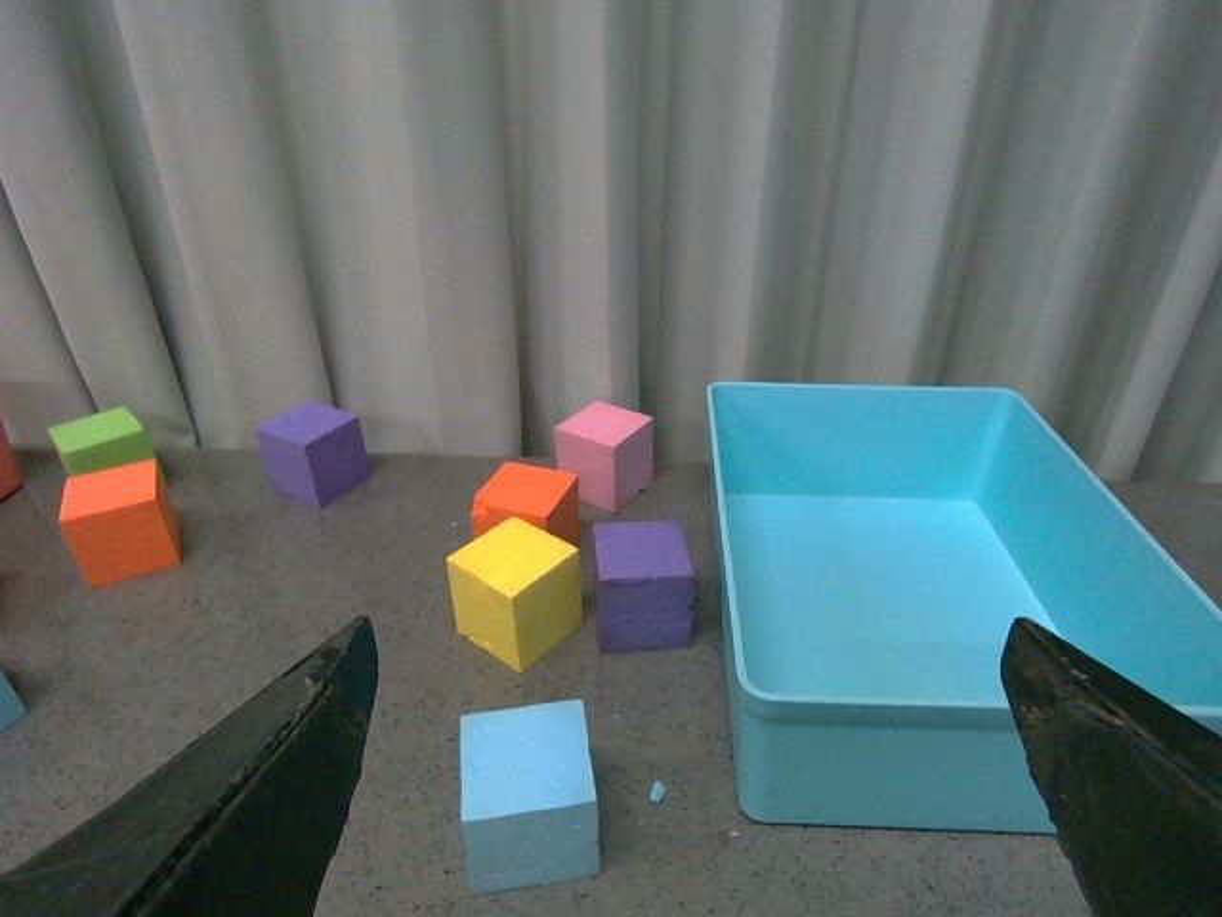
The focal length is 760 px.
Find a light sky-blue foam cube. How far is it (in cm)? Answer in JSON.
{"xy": [527, 772], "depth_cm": 34.4}
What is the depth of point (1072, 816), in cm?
8.6
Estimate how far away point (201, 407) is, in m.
0.72
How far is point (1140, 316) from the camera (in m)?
0.64
